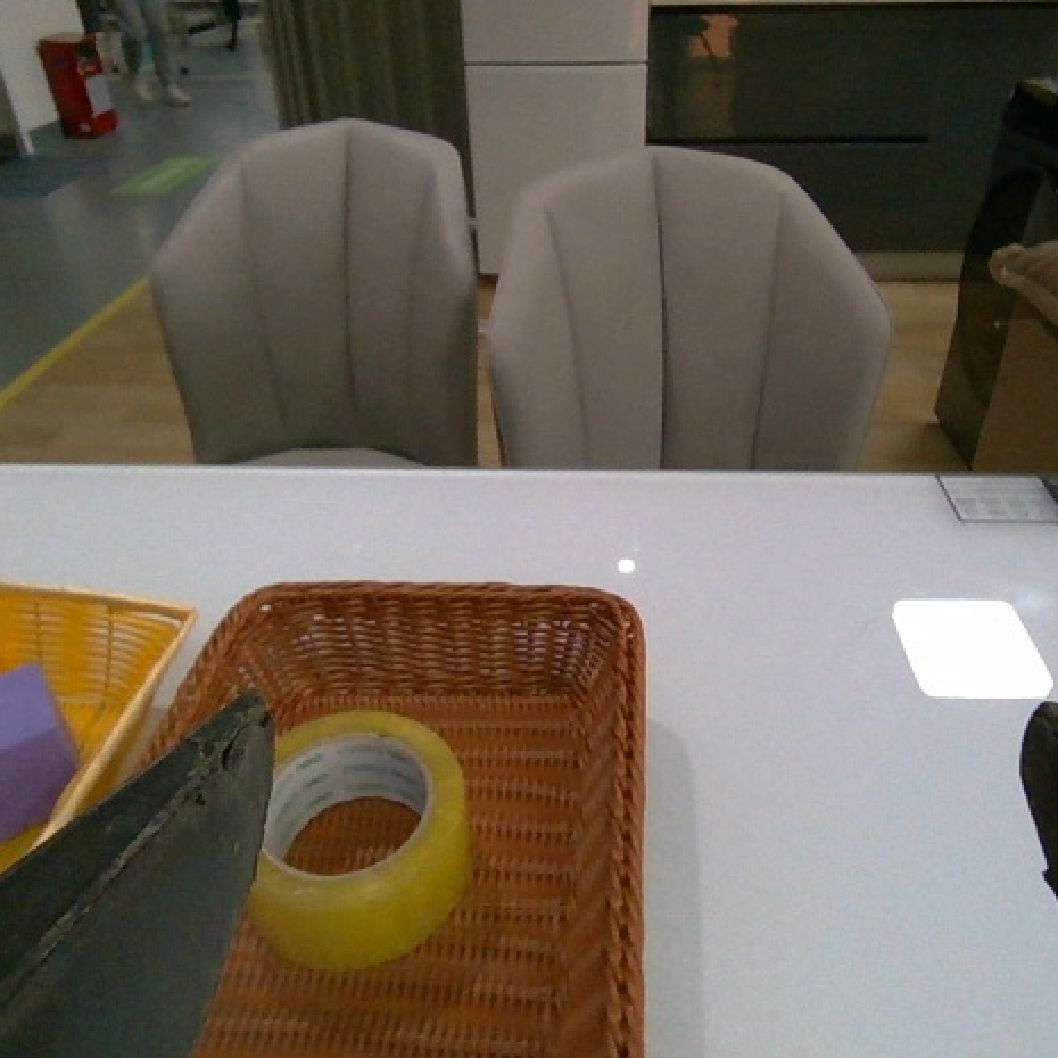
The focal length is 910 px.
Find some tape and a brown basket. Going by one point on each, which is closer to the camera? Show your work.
Tape: pixel (358, 920), depth ~ 38.6 cm
Brown basket: pixel (524, 676), depth ~ 54.2 cm
Depths: 38.6 < 54.2
Closer: tape
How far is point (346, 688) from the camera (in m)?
0.550
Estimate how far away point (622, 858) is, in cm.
39.2
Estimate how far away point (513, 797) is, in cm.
48.4
